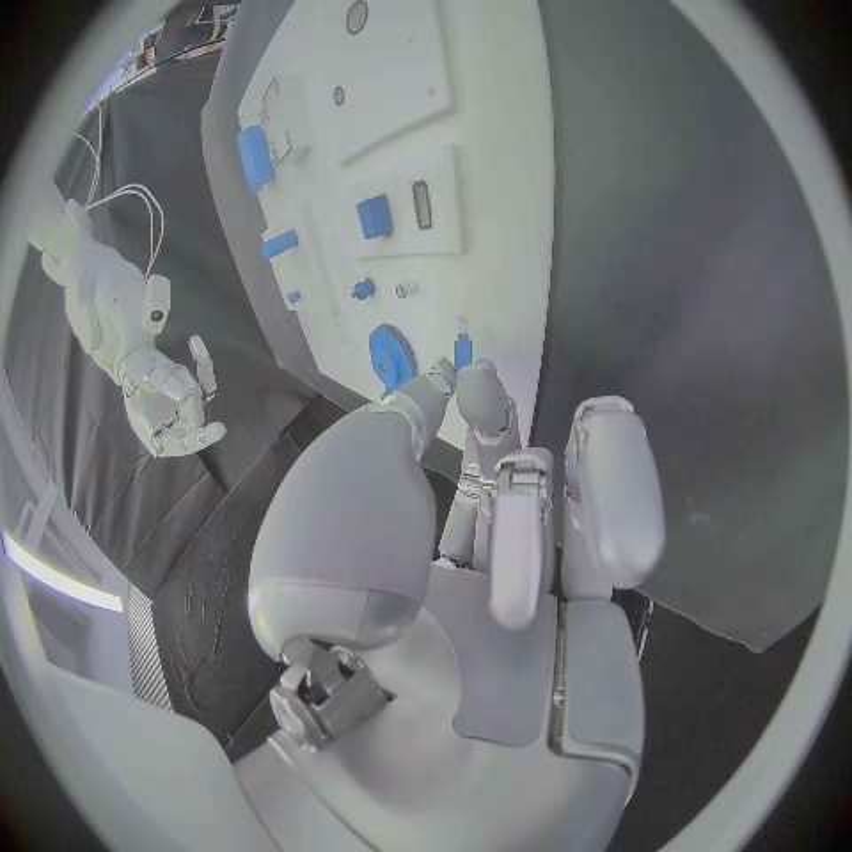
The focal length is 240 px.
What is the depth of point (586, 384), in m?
0.131
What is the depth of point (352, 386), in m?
0.355
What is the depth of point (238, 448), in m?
1.003
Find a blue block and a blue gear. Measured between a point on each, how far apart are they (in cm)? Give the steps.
Blue block: at (373, 213), depth ≈ 13.3 cm
Blue gear: at (391, 355), depth ≈ 21.6 cm
Difference across the image ≈ 6.0 cm
Depth difference = 21.6 − 13.3 = 8.3 cm
Total distance = √(difference across the image² + depth difference²) = √(6.0² + 8.3²) = 10.2 cm
